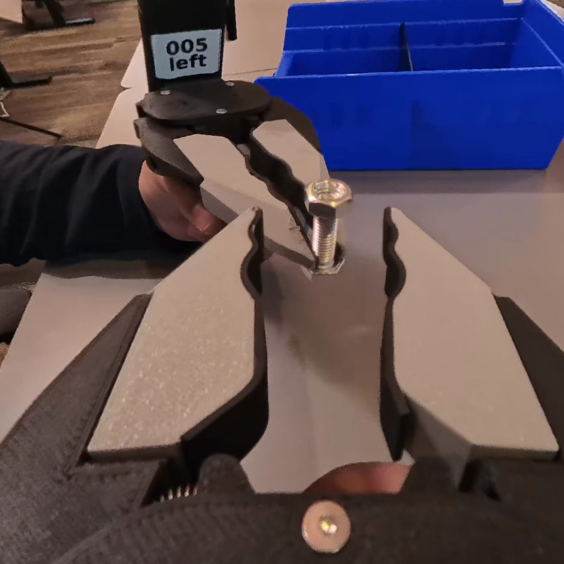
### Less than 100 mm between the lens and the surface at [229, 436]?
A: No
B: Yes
B

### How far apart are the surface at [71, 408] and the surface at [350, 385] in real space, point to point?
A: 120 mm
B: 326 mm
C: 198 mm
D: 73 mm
C

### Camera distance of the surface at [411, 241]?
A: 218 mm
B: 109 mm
B

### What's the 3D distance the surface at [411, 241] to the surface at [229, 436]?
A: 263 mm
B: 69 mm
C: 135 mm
B

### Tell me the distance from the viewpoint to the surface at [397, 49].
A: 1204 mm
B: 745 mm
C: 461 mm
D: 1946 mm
C

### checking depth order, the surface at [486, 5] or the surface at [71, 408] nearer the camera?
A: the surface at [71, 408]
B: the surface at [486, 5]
A

